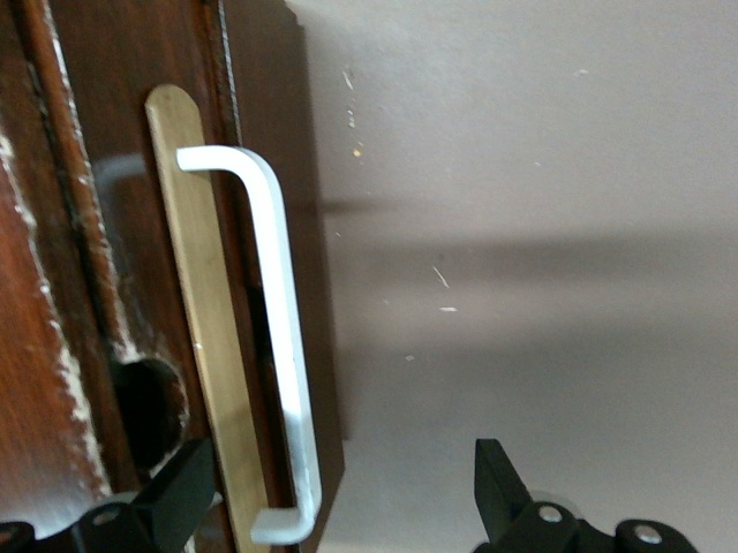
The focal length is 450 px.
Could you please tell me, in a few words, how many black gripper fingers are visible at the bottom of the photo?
Two fingers

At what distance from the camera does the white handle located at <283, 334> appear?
About 0.164 meters.

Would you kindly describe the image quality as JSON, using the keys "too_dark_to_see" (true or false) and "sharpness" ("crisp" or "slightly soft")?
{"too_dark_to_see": false, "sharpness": "slightly soft"}

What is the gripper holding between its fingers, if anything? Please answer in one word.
Nothing

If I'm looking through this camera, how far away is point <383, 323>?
About 0.324 meters.

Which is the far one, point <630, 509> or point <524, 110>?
Point <630, 509>.

